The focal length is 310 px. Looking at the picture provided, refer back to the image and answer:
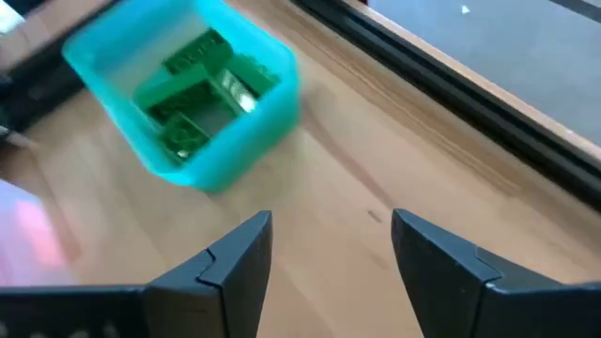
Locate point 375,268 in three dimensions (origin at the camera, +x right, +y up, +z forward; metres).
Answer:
(0.049, -0.069, 0.213)

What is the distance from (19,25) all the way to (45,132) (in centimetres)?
19.5

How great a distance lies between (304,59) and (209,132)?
0.381 ft

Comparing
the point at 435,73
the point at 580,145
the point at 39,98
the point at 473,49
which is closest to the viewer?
the point at 580,145

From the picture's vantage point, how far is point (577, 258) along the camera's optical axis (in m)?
0.194

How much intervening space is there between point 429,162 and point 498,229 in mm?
65

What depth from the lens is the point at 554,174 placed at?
0.709ft

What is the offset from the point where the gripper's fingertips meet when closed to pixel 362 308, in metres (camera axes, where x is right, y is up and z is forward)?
(0.028, -0.075, 0.095)

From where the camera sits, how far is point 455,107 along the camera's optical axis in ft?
0.819

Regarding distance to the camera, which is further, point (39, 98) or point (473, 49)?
point (39, 98)

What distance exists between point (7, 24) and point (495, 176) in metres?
0.604

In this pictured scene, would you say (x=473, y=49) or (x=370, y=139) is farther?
(x=473, y=49)

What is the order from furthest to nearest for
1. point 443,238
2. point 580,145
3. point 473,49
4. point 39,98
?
point 39,98 → point 473,49 → point 580,145 → point 443,238

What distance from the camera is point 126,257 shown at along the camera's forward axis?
9.76 inches

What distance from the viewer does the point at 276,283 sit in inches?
8.67

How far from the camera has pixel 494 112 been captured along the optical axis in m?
0.234

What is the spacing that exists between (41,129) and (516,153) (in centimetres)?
45.3

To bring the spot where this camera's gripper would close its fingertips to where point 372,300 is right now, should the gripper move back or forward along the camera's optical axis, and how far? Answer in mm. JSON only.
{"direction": "forward", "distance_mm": 96}

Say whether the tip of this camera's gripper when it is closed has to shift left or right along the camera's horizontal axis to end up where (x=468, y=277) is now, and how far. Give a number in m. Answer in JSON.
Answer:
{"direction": "right", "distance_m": 0.023}

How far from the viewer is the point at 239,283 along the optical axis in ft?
0.228

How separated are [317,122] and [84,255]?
0.228 meters

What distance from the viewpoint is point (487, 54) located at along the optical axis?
0.920 feet

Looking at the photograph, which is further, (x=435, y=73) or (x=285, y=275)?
(x=435, y=73)

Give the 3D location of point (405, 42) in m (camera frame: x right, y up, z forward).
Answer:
(0.089, 0.114, 0.270)

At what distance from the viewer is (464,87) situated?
243mm

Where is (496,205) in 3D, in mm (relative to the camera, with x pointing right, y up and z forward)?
(136, -25, 215)

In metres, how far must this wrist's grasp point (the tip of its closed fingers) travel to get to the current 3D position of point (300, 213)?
0.131
